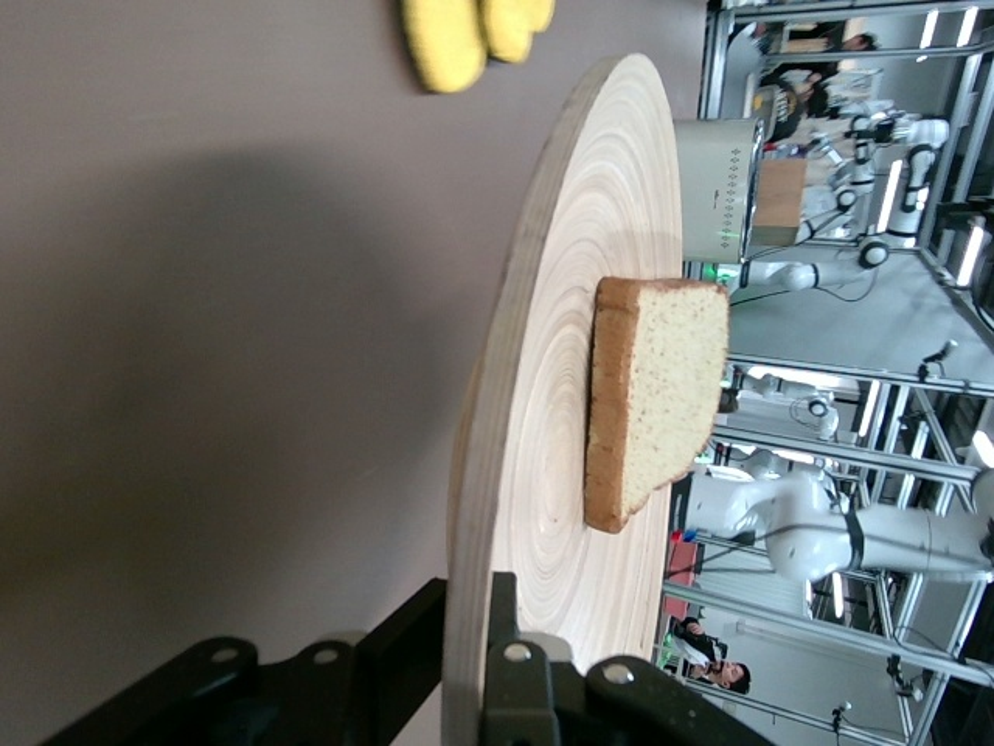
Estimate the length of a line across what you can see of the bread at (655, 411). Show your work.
Real size ≈ 9.0 cm
Opposite edges: (651, 489), (664, 280)
Size in pixels = √((664 - 651)² + (489 - 280)²) = 209 px
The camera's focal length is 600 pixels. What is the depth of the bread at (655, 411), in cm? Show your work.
Depth = focal length × real size / size in pixels = 600 × 9.0 / 209 = 25.8 cm
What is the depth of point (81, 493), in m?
0.22
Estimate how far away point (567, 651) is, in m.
0.13
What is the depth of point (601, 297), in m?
0.23
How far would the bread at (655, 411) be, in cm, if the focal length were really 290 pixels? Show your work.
Depth = focal length × real size / size in pixels = 290 × 9.0 / 209 = 12.5 cm
